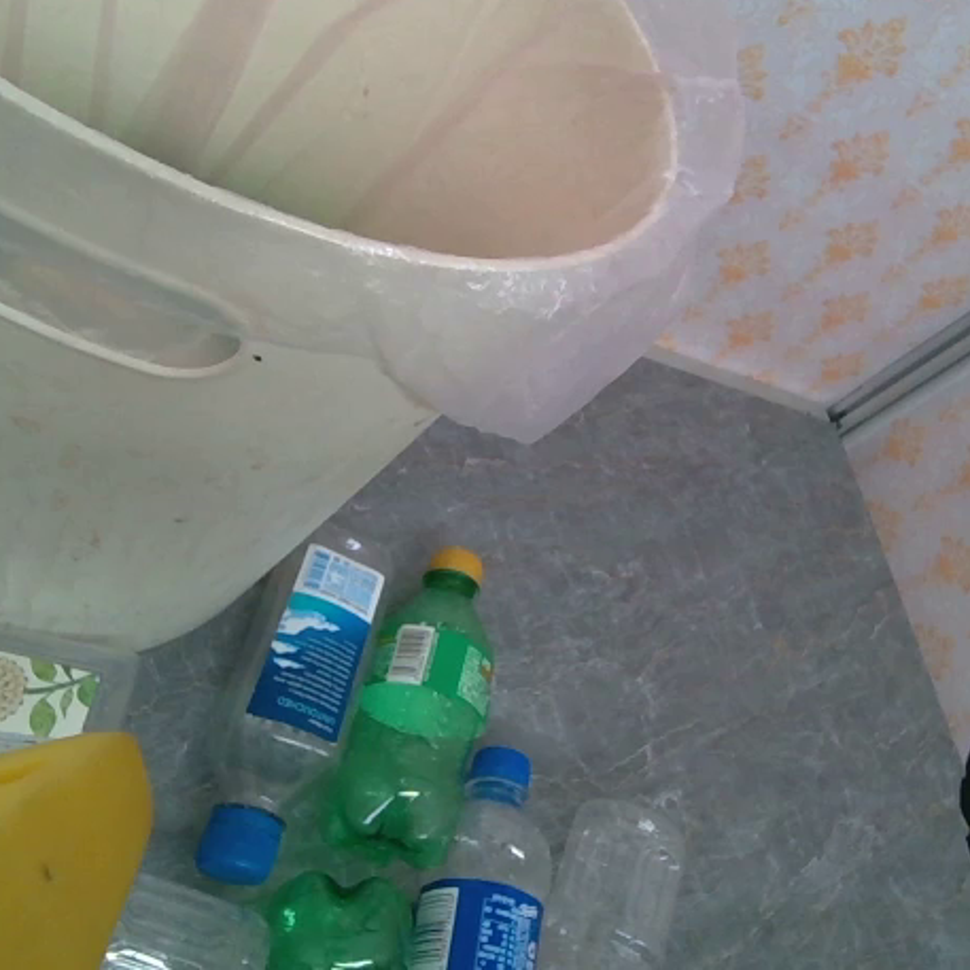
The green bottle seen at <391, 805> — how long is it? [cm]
16.0

